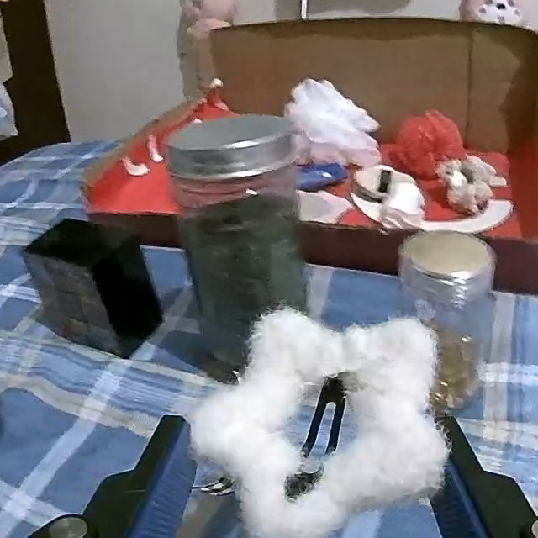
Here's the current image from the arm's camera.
1. Would the white fluffy scrunchie sit on the left once the photo is rotated through 180 degrees?
yes
2. Suppose I mirror this picture across its horizontal axis. Would the white fluffy scrunchie then appear on the left or right?
right
